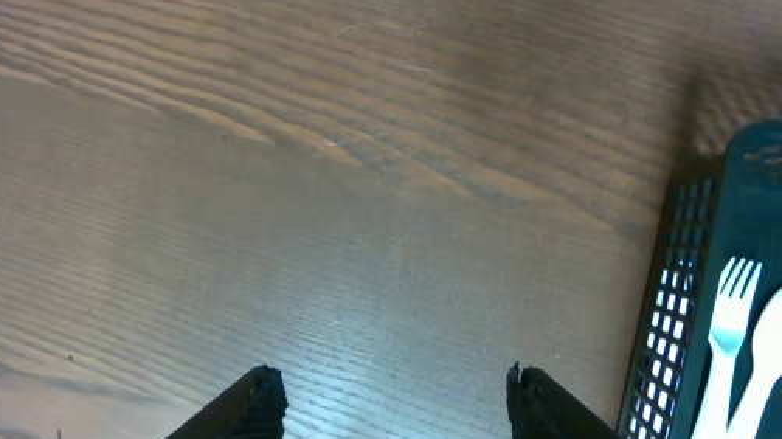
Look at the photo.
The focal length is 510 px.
tool tip to the container at (775, 202), distance please
(in cm) -> 31.4
Which way is the fork at (736, 284) from the fingertips, left or right, and how far, in cm? Count right as positive. -> 20.8
find the forward offset of the fork at (736, 284) from the fingertips along the gripper's axis
(in cm) -> 18.2
